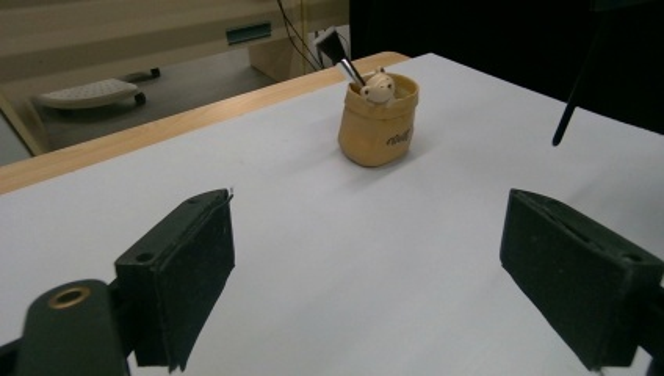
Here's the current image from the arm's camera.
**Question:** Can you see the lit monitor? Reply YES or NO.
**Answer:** NO

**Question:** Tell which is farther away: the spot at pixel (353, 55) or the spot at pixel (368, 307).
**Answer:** My answer is the spot at pixel (353, 55).

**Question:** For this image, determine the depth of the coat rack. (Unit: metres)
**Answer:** This photo doesn't show any coat rack.

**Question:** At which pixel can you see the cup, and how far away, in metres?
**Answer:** (378, 124), 0.342 meters

